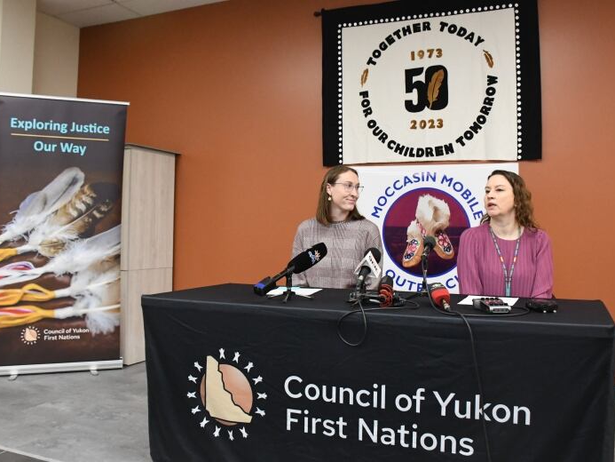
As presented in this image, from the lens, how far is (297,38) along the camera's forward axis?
4008 millimetres

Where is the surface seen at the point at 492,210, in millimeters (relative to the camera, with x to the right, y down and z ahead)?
(815, -92, 2254)

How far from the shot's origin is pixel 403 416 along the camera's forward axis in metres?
1.60

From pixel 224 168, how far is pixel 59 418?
7.34ft

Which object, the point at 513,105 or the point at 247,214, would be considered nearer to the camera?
the point at 513,105

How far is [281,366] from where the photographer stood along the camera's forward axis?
1770 mm

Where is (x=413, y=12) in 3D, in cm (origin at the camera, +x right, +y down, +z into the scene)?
(75, -155, 363)

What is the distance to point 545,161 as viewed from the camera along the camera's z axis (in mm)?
3356

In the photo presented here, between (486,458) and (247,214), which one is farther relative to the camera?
(247,214)

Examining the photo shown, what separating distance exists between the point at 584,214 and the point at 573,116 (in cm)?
64

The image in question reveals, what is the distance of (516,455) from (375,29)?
10.1 feet

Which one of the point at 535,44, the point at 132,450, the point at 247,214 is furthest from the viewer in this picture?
the point at 247,214

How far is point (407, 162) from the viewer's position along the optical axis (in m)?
3.65

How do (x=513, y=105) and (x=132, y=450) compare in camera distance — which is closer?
(x=132, y=450)

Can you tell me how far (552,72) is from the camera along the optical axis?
3.36 m

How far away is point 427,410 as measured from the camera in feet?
5.17

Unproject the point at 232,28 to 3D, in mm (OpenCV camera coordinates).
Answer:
(-628, -1681, 4244)

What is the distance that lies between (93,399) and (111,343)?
714 millimetres

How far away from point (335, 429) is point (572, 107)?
2.72 metres

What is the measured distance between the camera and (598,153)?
3.26m

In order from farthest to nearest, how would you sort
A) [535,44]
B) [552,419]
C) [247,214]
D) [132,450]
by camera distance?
[247,214], [535,44], [132,450], [552,419]

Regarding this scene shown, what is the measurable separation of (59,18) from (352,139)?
3.01 metres

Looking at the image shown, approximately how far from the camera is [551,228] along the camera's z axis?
3.36 m
